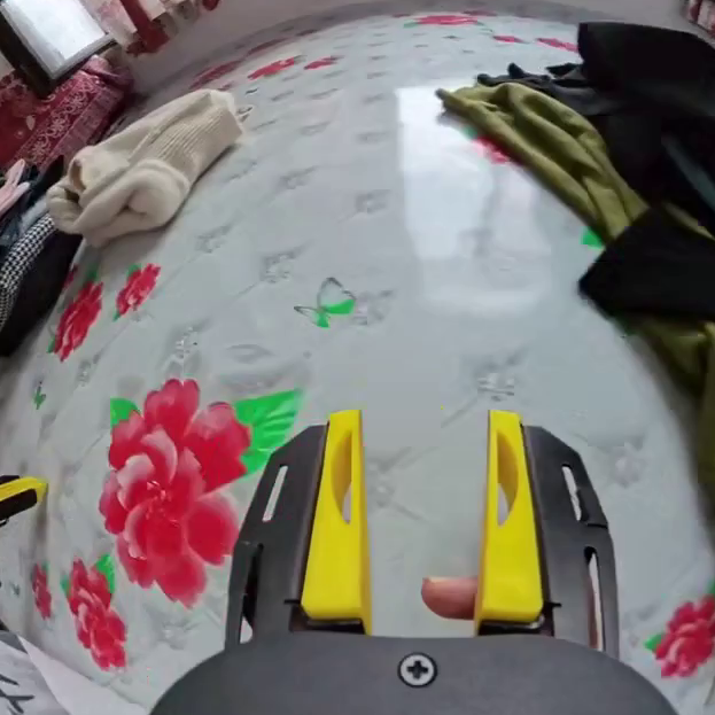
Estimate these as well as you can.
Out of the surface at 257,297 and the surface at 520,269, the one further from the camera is the surface at 257,297.
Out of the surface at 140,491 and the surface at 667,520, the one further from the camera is the surface at 140,491.
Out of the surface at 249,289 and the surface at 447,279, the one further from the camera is the surface at 249,289.
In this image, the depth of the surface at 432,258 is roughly 254 mm.
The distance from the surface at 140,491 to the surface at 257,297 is 200 mm.
